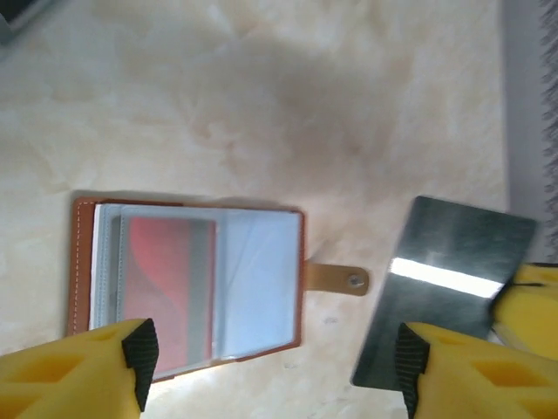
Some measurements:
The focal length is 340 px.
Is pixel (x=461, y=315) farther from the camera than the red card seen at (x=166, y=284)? no
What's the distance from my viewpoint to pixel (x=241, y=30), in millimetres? approx. 233 mm
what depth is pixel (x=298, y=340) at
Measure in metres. approx. 0.260 m
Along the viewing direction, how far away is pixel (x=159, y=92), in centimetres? approx. 19.9 cm
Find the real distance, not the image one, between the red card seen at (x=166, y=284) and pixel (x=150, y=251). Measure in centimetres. approx. 2.1 cm
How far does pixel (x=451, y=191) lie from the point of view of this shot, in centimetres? approx. 43.1 cm
